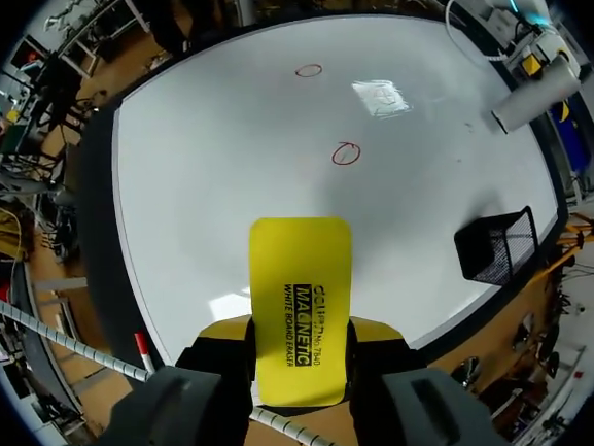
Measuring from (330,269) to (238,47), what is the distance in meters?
0.400

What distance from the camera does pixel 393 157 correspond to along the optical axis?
0.250m

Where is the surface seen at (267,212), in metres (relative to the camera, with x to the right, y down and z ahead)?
(-0.034, -0.012, 0.249)

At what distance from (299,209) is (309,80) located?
19.3 cm

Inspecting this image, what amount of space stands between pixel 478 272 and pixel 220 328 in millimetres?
309

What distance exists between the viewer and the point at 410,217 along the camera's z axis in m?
0.242

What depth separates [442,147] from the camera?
249 millimetres

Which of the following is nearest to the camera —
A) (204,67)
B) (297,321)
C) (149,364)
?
(297,321)

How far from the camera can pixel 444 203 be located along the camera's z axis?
0.794ft

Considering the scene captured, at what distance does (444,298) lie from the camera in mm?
230

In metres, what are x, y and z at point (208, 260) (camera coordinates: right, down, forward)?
(-0.108, 0.045, 0.247)

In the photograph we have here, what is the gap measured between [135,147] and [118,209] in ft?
0.342

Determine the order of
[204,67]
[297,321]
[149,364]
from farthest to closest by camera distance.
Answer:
1. [204,67]
2. [149,364]
3. [297,321]

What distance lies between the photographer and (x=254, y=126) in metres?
0.262

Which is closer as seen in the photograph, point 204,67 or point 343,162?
point 343,162

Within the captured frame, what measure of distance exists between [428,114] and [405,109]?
0.042 m

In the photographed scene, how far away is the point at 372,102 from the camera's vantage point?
0.260m

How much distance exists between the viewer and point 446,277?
0.233 metres

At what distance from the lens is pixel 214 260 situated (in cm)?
24.6

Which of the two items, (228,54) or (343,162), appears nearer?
(343,162)

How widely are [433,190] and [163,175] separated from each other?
0.372 meters

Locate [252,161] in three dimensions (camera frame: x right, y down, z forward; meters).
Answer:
(-0.055, -0.076, 0.257)

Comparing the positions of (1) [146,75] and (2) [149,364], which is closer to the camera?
(2) [149,364]
